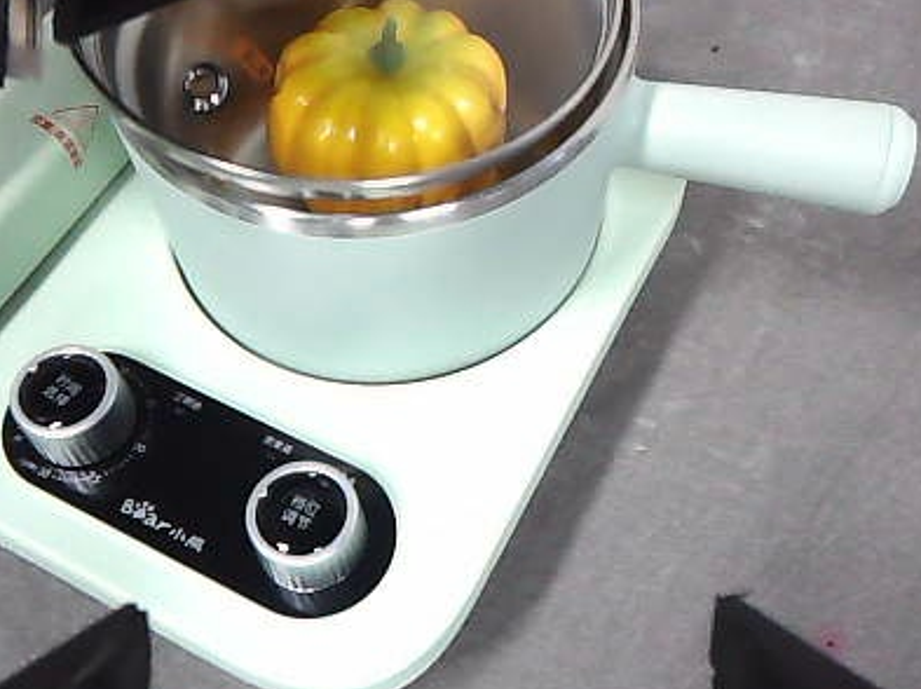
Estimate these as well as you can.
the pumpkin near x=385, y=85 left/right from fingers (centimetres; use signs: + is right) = -1.3
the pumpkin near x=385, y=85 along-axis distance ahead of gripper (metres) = 0.243
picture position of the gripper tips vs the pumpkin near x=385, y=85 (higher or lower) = lower
